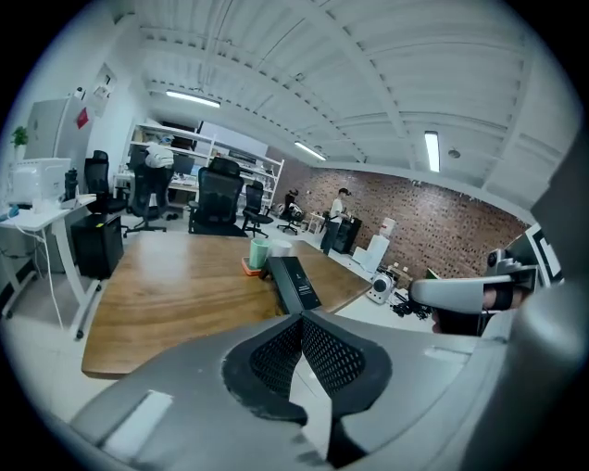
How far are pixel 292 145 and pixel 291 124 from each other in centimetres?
92.9

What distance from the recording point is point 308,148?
129.48 inches

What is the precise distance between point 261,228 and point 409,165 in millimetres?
3614

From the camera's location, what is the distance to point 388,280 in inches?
62.07

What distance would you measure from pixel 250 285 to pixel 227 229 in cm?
109.6

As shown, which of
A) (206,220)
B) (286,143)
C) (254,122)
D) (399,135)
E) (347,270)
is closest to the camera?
(347,270)

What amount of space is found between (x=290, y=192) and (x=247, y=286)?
354.7 centimetres

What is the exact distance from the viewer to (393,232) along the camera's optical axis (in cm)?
268.6

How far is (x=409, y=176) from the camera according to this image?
2383mm

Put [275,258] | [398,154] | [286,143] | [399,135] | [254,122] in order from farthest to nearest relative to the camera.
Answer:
[286,143] > [254,122] > [398,154] > [399,135] > [275,258]

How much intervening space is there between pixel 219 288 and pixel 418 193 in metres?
3.55

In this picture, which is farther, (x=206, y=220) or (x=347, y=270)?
(x=206, y=220)

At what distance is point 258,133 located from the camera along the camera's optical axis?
3302mm

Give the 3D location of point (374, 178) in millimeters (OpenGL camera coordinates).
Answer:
(1991, 1429, -3063)

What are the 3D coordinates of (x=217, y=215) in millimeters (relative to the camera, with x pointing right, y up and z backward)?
(-799, 207, -1336)

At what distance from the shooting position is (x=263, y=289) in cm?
38.9

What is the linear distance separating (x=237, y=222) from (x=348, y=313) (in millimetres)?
2762

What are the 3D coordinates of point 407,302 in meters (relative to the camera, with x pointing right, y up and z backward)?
(1.705, -1.021, -1.651)

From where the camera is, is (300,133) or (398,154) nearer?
(398,154)

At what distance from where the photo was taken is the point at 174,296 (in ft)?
0.83

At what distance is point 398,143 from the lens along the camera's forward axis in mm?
2034

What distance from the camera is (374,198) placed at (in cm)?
305.1

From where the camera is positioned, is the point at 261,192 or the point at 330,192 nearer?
the point at 261,192
